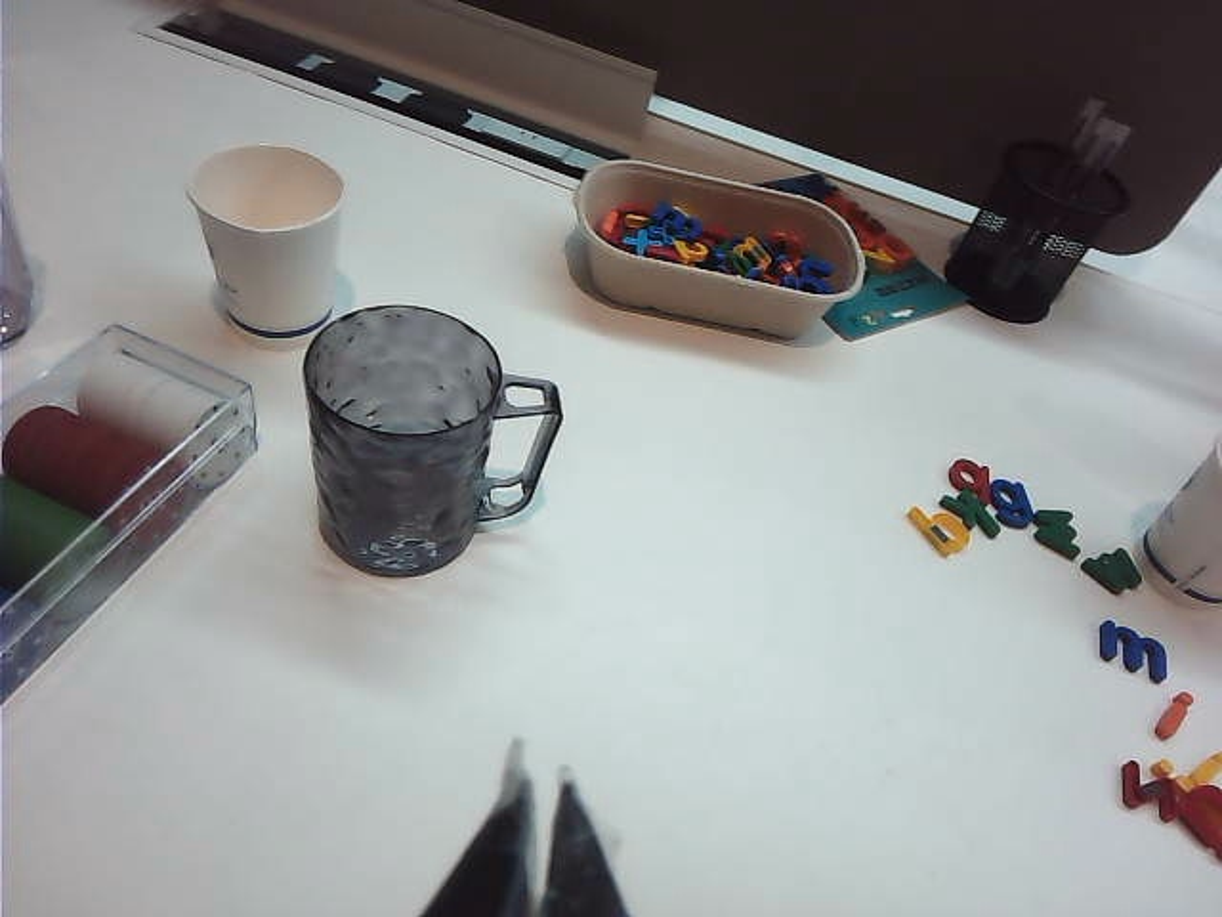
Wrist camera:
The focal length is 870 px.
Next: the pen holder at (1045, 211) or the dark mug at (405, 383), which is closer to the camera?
It looks like the dark mug is nearer.

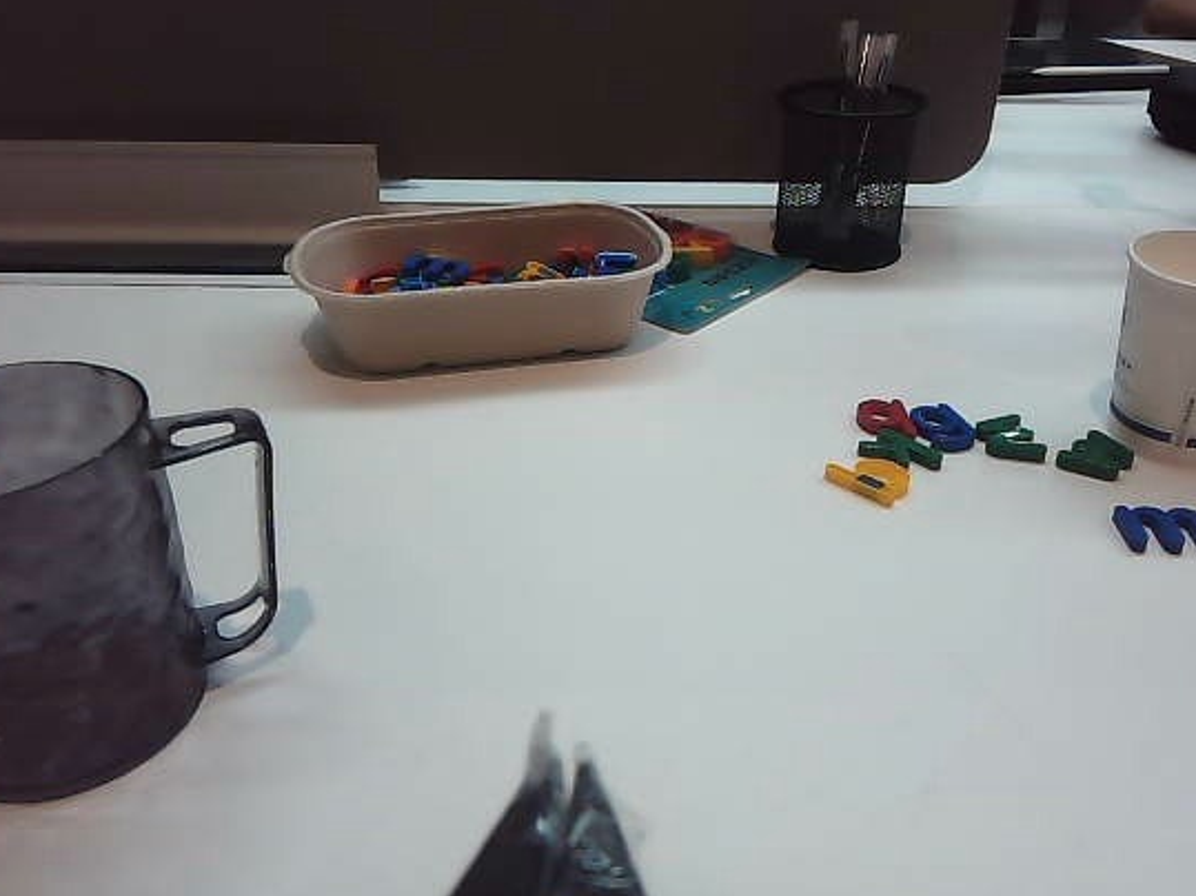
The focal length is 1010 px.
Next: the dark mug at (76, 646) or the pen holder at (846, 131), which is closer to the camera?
It looks like the dark mug is nearer.

